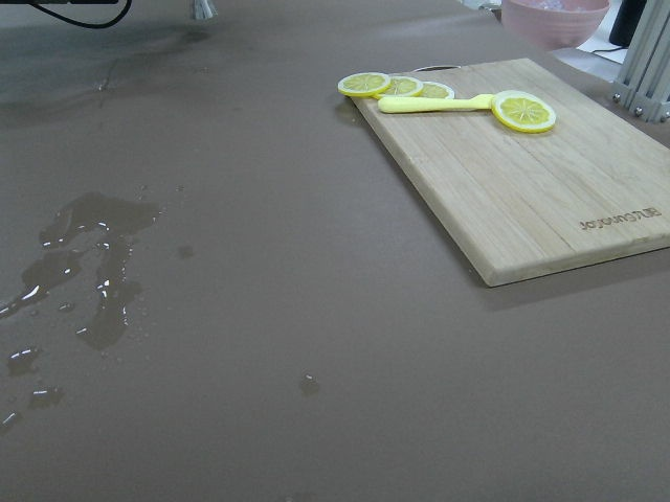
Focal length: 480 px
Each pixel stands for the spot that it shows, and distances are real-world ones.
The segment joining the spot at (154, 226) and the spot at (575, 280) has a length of 314 millimetres.
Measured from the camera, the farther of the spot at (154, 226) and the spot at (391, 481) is the spot at (154, 226).
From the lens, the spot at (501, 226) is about 354 millimetres away.
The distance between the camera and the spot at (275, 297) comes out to 322 millimetres.
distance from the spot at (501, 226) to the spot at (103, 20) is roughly 728 millimetres
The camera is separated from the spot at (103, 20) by 765 millimetres.
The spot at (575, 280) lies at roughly 336 millimetres from the camera.
